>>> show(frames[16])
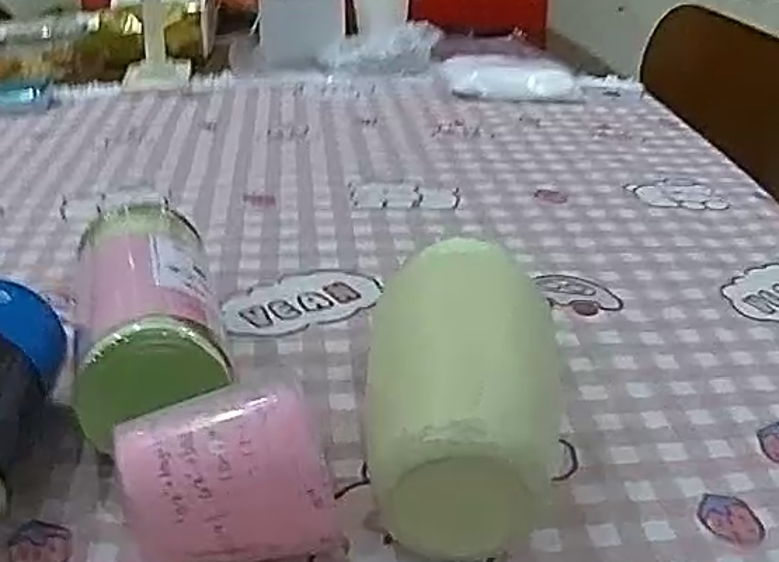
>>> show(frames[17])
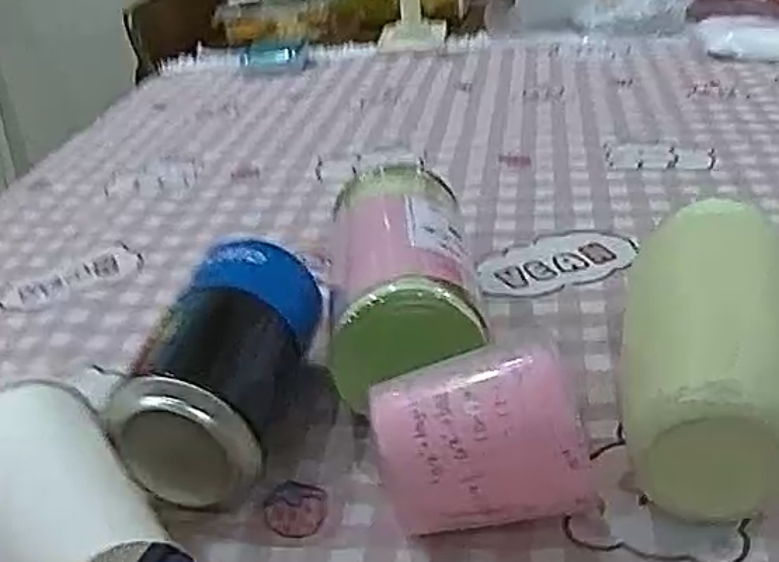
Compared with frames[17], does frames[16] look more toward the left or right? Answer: right
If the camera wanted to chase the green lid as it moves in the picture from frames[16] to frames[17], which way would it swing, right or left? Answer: right
